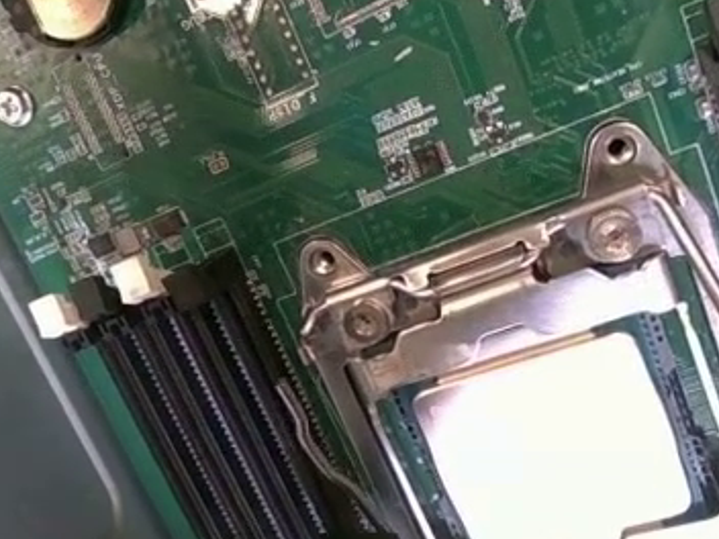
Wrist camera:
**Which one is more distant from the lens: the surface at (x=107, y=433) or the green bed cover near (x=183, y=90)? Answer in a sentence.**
I can't see the green bed cover here.

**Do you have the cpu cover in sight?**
yes

